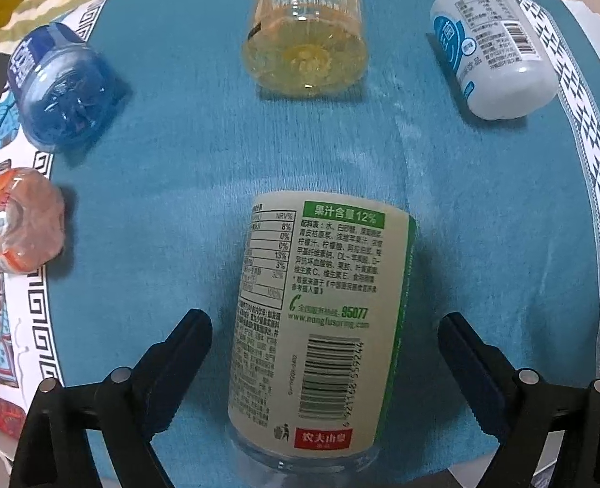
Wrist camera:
The spot at pixel <185, 2> is further than the spot at pixel <563, 335> by how much?
Answer:
From the viewpoint, the spot at pixel <185, 2> is farther than the spot at pixel <563, 335> by approximately 2.4 cm.
The spot at pixel <370, 108> is further than the spot at pixel <322, 456> by how much?
Answer:
From the viewpoint, the spot at pixel <370, 108> is farther than the spot at pixel <322, 456> by approximately 7.3 cm.
The spot at pixel <517, 144> is further than the spot at pixel <329, 298> by how much?
Answer:
From the viewpoint, the spot at pixel <517, 144> is farther than the spot at pixel <329, 298> by approximately 6.8 cm.
What distance is the spot at pixel <432, 454> from the camera at?
Answer:
The depth of the spot at pixel <432, 454> is 12.8 cm.
Now find how far the spot at pixel <370, 108> is from the spot at pixel <517, 144>.
Answer:
distance from the spot at pixel <517, 144> to the spot at pixel <370, 108> is roughly 10.3 cm
what's the real distance the spot at pixel <185, 2> to the spot at pixel <432, 454>
Answer:
Straight-line distance, the spot at pixel <185, 2> to the spot at pixel <432, 454>: 34.9 cm.
